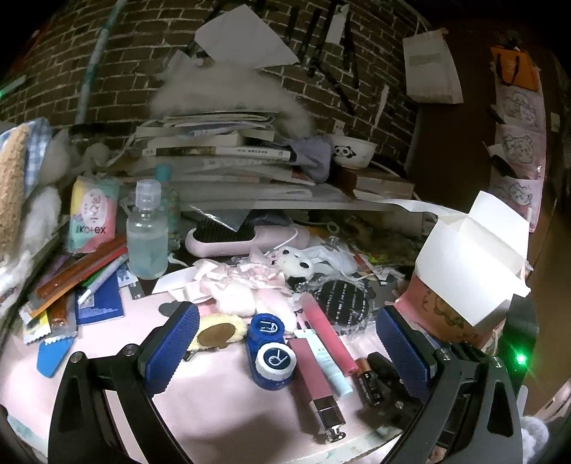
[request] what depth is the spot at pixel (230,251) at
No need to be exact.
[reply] 281 mm
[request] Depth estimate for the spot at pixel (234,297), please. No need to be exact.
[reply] 193 mm
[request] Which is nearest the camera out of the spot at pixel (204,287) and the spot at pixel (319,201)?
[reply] the spot at pixel (204,287)
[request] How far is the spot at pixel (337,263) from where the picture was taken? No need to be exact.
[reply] 339 mm
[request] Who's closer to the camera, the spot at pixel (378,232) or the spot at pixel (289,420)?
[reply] the spot at pixel (289,420)
